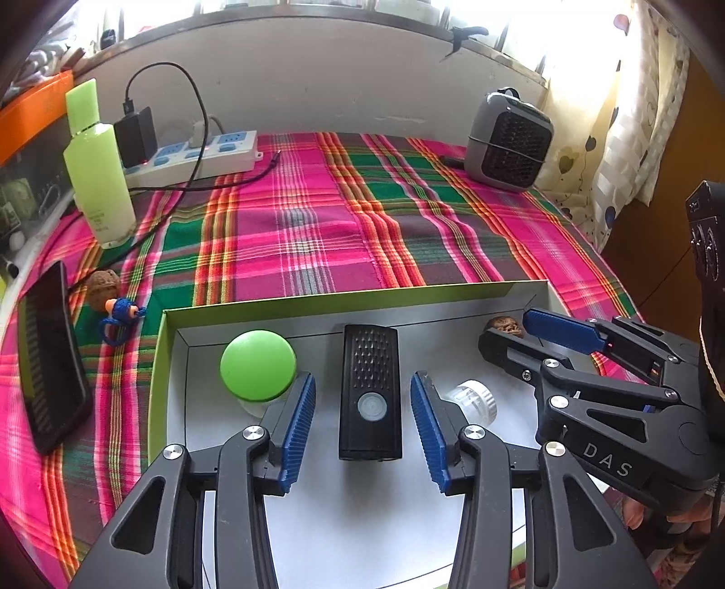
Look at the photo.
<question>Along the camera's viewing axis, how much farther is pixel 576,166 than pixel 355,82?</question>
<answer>0.104 meters</answer>
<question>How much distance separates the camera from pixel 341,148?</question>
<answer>0.325 meters</answer>
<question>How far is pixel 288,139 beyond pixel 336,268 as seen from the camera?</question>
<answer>0.133 meters</answer>
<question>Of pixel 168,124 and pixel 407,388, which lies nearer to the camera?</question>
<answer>pixel 407,388</answer>
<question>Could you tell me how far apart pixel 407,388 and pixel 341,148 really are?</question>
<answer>0.316 meters</answer>
